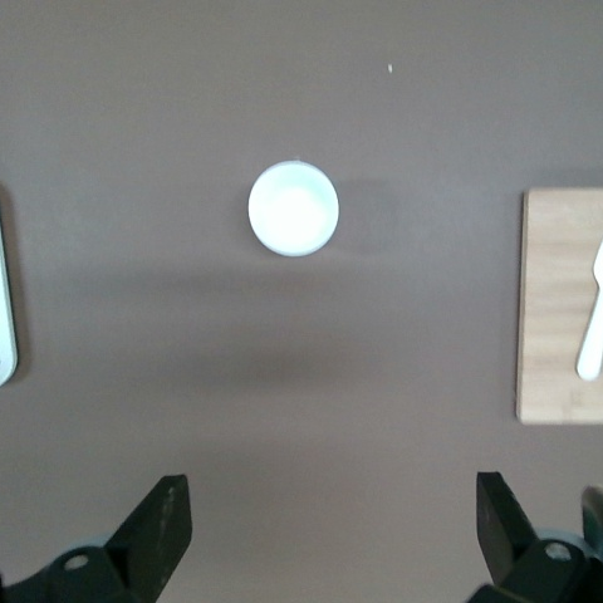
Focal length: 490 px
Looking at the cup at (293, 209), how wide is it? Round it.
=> roughly 8 cm
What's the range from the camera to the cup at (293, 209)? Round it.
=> Around 43 cm.
